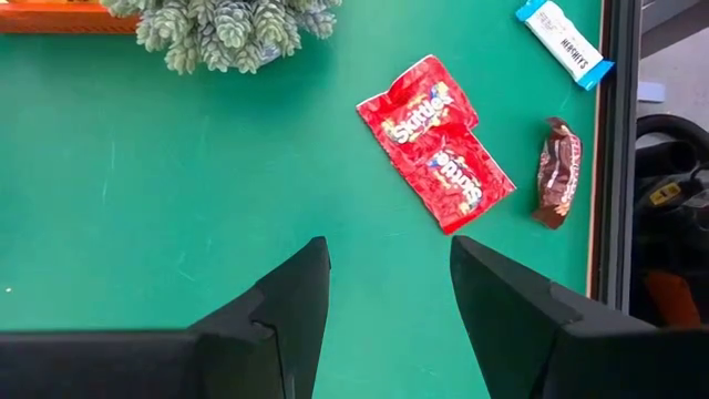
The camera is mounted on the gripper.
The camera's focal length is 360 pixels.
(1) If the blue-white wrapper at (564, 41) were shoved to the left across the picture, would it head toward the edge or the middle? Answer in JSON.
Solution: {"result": "the middle"}
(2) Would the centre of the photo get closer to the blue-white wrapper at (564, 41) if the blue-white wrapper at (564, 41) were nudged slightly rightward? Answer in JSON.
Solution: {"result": "no"}
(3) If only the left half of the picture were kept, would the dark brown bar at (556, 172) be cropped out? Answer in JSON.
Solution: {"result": "yes"}
